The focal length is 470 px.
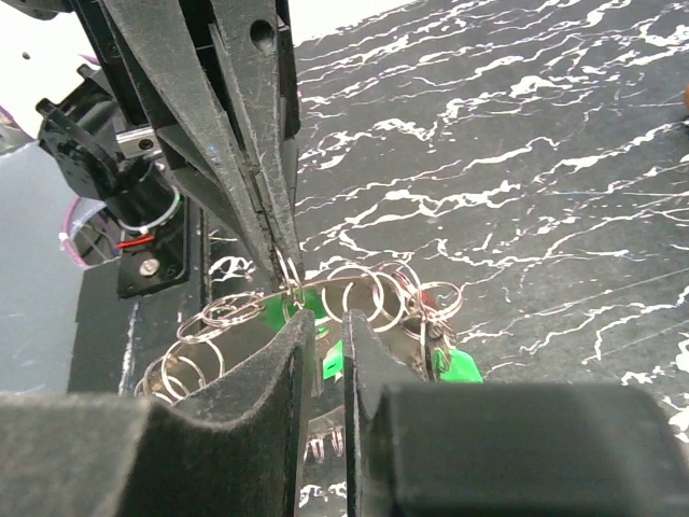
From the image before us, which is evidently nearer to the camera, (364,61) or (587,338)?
(587,338)

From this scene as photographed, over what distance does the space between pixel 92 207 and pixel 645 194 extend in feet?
1.818

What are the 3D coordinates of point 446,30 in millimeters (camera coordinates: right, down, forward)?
(127, -284, 580)

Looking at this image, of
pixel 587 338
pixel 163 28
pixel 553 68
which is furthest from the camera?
pixel 553 68

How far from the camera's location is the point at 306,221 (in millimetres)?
438

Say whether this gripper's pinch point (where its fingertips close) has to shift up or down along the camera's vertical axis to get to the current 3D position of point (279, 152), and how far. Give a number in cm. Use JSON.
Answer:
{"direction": "up", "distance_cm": 5.4}

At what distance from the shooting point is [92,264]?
476 mm

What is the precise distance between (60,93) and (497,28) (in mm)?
472

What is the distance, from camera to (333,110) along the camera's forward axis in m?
0.535

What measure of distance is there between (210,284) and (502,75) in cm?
37.3

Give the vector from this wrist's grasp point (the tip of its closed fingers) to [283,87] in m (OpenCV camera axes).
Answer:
(-0.019, -0.088, 0.039)

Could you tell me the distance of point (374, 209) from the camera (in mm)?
426

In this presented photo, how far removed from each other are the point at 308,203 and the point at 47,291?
0.276m

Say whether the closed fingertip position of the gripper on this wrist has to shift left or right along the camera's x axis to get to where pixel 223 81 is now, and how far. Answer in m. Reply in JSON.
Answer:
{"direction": "left", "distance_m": 0.034}

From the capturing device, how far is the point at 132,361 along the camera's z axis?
0.389 metres

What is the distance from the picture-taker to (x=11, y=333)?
445mm

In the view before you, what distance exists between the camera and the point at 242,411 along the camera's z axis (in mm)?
68

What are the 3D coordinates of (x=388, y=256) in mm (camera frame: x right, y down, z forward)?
(36, -1, 389)

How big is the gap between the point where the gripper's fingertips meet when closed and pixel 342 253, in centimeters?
25.5

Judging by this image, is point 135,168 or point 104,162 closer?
point 104,162

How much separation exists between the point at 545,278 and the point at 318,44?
1.523 feet

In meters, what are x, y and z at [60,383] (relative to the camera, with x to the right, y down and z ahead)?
(-0.239, 0.106, 0.392)

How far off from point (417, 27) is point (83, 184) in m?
0.443

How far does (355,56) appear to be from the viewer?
594mm

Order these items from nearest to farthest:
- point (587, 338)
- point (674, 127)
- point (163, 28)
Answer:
1. point (163, 28)
2. point (587, 338)
3. point (674, 127)

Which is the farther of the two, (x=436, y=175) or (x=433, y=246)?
(x=436, y=175)

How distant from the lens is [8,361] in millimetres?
423
